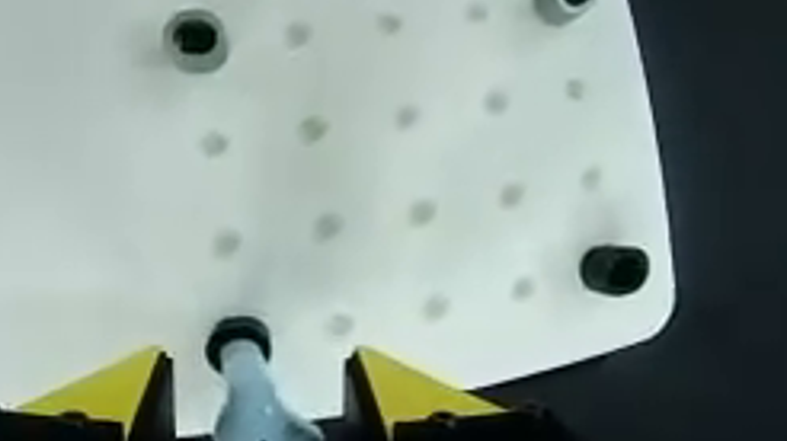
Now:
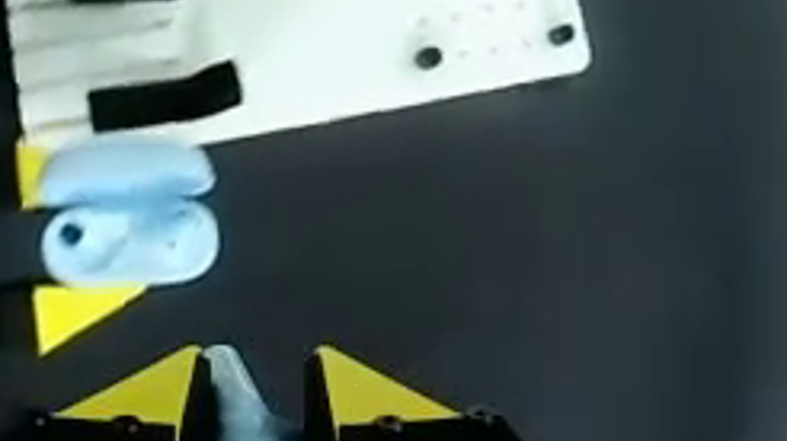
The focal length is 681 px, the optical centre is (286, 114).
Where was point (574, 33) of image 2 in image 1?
[644, 257]
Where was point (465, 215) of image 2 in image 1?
out of view
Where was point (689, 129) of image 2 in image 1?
out of view
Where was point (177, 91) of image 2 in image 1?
out of view
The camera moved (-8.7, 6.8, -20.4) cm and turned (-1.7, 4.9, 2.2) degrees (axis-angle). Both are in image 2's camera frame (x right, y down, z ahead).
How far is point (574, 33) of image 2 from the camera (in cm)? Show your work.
In image 1: (644, 257)
Lens distortion: too large to triangulate
Depth ≈ 33.6 cm
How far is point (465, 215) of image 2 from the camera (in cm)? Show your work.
In image 1: out of view, so can't triangulate
Depth ≈ 33.2 cm
